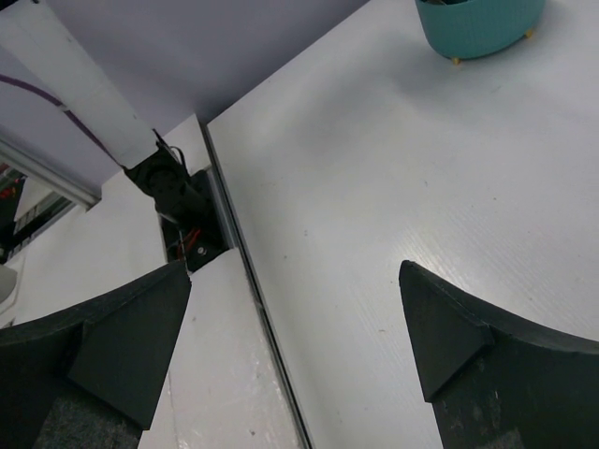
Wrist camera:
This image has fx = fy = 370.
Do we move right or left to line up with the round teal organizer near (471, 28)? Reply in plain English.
Looks like right.
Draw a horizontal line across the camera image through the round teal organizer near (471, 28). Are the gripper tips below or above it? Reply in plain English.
The gripper tips appear below the round teal organizer near (471, 28) in the camera image.
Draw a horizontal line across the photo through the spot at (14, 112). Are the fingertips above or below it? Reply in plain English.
The fingertips appear below the spot at (14, 112) in the photo.
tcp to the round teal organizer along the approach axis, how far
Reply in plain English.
Something like 14.8 inches.
